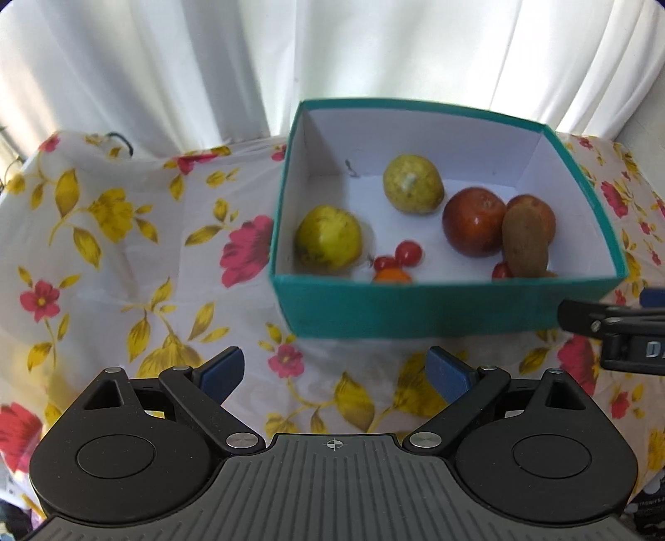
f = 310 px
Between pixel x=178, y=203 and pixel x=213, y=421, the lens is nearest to pixel x=213, y=421.
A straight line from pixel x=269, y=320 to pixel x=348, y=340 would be 74 mm long.
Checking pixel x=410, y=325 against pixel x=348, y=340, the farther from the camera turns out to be pixel x=348, y=340.
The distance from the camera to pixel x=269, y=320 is 277 mm.
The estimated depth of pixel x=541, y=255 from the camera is 236 mm.
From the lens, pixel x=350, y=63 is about 333 mm away.
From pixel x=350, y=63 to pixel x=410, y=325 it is 329 mm.
